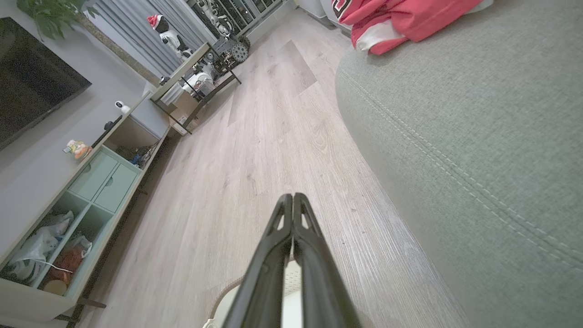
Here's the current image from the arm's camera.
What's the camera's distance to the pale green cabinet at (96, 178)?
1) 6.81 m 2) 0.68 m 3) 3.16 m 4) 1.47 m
4) 1.47 m

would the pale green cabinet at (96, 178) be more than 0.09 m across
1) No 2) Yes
2) Yes

